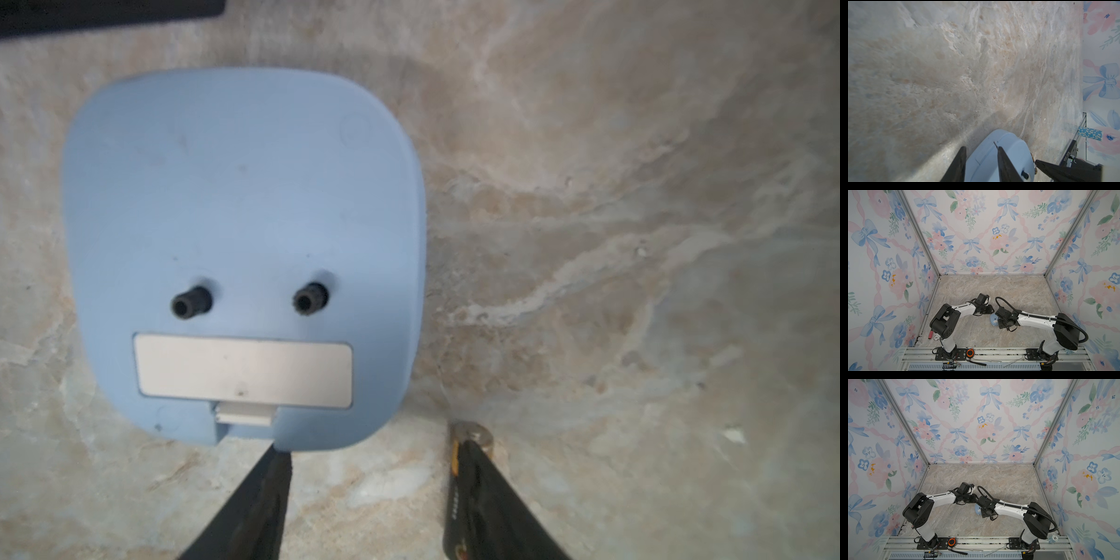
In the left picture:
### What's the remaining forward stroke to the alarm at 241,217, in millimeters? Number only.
11

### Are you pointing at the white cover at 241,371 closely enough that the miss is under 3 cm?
No

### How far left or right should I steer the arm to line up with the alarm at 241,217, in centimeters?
3.4 left

